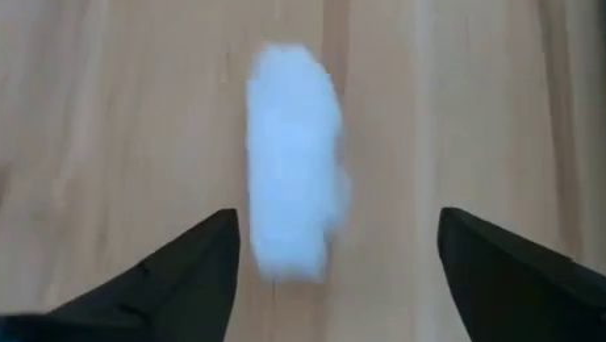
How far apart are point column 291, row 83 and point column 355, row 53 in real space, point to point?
Approximately 3.4 cm

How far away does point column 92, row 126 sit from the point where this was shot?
Approximately 15.8 cm

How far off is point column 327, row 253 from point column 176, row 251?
Approximately 10.2 cm

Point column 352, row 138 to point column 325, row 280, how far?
Approximately 6.0 cm

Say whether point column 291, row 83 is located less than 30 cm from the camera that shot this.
Yes

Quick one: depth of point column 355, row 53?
Approximately 18.8 cm

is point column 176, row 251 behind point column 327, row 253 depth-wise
No

